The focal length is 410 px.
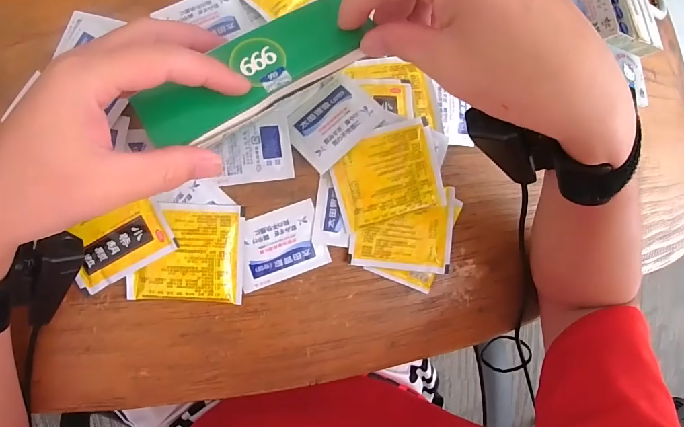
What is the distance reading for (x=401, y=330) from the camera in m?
0.327

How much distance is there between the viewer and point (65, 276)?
0.206 m

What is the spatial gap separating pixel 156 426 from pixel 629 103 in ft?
1.853

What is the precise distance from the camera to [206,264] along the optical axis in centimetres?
27.0

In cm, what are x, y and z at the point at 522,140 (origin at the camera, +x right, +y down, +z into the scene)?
(10.0, -3.8, 20.9)

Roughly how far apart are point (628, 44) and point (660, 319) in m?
2.483

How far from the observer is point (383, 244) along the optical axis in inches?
12.16

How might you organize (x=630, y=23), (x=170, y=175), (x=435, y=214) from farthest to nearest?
(x=630, y=23) > (x=435, y=214) > (x=170, y=175)

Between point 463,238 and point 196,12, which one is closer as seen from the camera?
point 196,12

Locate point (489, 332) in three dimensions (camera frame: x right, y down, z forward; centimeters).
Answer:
(14.0, 11.1, 35.9)

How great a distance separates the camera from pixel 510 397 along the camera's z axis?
20.23 inches

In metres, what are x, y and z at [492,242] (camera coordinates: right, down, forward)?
(0.136, 0.027, 0.353)

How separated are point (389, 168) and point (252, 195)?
101 millimetres

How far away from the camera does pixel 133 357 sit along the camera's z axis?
0.857ft

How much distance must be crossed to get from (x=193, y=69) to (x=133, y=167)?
0.174 ft

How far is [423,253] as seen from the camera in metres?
0.316

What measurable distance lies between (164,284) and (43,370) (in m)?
0.130

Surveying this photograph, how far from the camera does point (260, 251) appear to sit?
0.285 metres

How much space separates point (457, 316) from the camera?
34.3 cm

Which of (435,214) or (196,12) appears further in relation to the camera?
(435,214)

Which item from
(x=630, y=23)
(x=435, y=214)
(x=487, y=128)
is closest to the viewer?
(x=487, y=128)

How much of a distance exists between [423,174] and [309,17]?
14.5 cm
